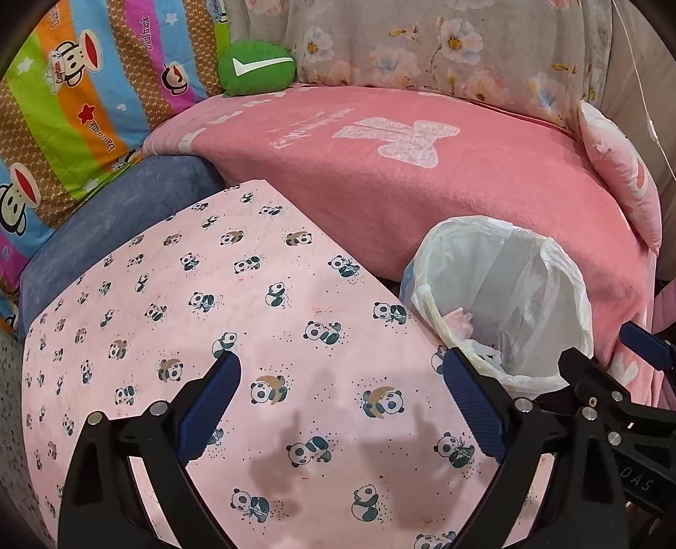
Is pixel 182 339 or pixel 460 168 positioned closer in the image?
pixel 182 339

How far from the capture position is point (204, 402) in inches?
3.05

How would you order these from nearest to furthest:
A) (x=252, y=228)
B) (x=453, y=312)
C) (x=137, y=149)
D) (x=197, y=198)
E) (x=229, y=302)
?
1. (x=229, y=302)
2. (x=252, y=228)
3. (x=453, y=312)
4. (x=197, y=198)
5. (x=137, y=149)

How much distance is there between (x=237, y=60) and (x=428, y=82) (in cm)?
80.1

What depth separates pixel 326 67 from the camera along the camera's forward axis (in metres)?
0.869

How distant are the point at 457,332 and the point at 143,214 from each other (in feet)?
2.444

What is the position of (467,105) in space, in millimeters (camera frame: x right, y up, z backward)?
(418, 552, -661)

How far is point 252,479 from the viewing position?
0.162 metres

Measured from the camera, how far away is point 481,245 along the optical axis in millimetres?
347

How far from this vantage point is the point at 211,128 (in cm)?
61.7

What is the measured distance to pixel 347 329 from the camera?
0.254m

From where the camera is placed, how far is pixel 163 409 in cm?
6.4

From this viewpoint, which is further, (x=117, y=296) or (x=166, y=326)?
(x=117, y=296)

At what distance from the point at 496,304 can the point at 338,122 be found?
0.501 meters

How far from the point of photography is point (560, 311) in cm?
26.9

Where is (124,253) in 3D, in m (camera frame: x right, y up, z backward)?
(-0.381, 0.038, -0.358)

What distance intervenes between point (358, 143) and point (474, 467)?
0.489 metres

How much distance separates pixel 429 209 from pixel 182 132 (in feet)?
2.580

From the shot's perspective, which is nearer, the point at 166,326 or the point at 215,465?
the point at 215,465

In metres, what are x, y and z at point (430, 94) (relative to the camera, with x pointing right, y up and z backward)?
(0.329, 0.647, -0.750)

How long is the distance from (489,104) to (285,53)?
89.0cm

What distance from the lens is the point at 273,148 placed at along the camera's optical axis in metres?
0.474

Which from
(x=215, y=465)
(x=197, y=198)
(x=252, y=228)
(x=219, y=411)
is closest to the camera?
(x=219, y=411)
